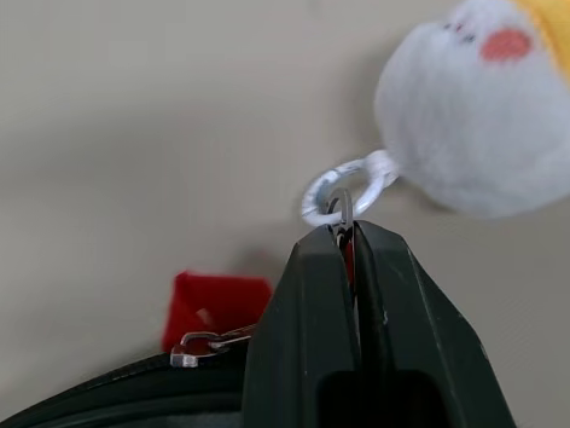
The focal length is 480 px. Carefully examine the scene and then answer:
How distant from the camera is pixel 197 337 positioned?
0.109 m

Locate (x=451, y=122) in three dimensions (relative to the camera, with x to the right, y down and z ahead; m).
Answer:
(0.034, -0.019, 0.097)

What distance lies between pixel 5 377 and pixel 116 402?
0.128 ft

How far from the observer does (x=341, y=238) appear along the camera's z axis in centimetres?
9.2

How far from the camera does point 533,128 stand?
0.091 meters

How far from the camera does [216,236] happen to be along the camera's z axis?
0.409 ft

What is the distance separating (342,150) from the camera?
0.126 meters

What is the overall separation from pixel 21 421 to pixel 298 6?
0.440 ft

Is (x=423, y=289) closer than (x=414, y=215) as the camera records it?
Yes

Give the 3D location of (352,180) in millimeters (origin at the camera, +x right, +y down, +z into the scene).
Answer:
(17, -8, 120)

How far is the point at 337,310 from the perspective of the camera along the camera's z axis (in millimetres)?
69

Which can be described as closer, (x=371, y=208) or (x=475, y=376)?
(x=475, y=376)

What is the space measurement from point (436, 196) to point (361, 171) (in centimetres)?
2.0

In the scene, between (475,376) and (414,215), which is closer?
(475,376)

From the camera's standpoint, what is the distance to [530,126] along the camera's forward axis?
9.1 centimetres

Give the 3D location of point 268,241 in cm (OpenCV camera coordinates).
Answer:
(-0.4, 0.7, 12.1)

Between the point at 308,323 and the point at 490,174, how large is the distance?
54 millimetres

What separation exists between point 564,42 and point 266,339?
0.273 ft

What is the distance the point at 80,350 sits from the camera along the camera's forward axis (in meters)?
0.123

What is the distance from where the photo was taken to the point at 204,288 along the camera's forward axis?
0.380ft

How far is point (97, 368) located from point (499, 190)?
0.104 meters
